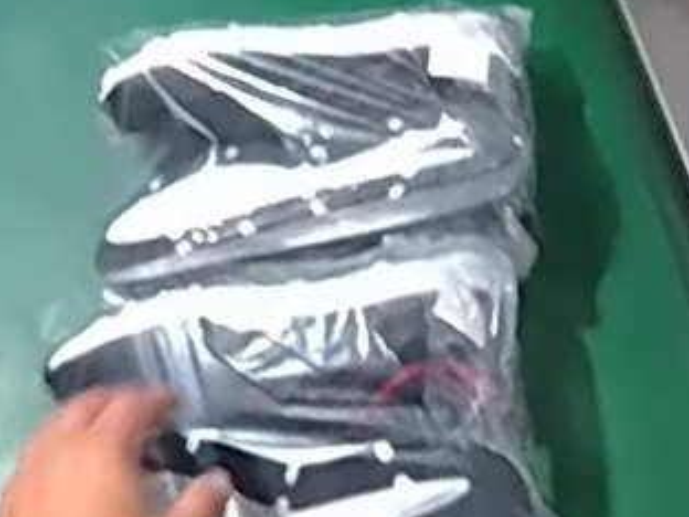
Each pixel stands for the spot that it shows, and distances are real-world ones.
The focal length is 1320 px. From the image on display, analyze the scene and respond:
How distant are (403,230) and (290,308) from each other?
0.083 meters

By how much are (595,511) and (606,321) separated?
119mm

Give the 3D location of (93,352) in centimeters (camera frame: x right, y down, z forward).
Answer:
(-13.8, 5.3, 75.5)

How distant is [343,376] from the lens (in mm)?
719

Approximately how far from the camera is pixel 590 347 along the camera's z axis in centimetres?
78.6

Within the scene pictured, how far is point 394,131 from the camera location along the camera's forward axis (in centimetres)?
82.6

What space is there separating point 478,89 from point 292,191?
128 mm

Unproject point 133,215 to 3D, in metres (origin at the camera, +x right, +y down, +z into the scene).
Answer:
(-0.130, -0.027, 0.851)

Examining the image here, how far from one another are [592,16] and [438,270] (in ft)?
0.968

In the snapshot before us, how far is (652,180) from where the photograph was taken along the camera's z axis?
0.858 meters

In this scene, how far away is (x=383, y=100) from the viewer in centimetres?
83.8

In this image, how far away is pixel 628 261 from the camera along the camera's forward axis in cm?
81.6

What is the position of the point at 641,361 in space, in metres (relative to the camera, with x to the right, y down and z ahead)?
(0.179, 0.062, 0.777)

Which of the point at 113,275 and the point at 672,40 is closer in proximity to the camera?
the point at 113,275

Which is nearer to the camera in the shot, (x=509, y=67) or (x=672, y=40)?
(x=509, y=67)

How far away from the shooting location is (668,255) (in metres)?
0.815

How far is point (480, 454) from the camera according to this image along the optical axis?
679 millimetres

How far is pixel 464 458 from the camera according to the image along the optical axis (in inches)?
26.75

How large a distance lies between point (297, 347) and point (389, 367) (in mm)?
52

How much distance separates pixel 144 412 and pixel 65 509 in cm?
8.6
